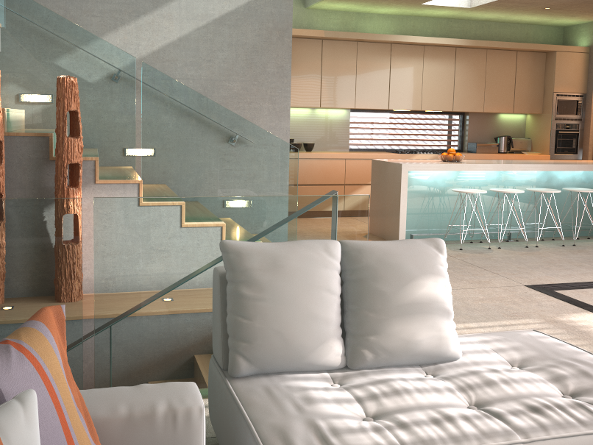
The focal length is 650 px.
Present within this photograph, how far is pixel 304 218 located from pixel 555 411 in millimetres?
1424

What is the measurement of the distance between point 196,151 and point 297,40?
14.1 ft

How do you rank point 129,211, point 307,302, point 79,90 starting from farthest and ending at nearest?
point 79,90 > point 129,211 > point 307,302

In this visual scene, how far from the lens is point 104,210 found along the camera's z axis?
9.46 feet

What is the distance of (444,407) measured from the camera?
2.21 metres

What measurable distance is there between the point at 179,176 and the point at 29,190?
3.63ft

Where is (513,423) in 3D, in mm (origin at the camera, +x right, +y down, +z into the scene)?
(682, 629, 2106)

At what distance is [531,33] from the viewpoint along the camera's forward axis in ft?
34.0

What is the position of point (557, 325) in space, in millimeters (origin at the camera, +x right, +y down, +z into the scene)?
(1762, 693, 4505)

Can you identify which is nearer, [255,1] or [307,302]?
[307,302]

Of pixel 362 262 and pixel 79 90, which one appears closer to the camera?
pixel 362 262

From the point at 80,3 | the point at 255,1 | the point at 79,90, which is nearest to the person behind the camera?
the point at 79,90

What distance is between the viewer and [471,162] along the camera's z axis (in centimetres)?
770

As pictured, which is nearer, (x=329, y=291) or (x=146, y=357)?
(x=329, y=291)

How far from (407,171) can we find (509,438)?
5.26 meters

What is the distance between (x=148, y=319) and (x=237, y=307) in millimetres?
786

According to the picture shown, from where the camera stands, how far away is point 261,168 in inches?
207

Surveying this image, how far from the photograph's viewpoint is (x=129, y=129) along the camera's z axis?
4895 mm

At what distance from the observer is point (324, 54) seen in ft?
29.4

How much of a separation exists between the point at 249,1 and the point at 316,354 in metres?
4.73

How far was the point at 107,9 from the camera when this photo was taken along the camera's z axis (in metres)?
5.94

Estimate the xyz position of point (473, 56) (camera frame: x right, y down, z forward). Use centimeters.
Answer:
(264, -249, 967)

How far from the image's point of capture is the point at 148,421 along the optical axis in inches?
67.7
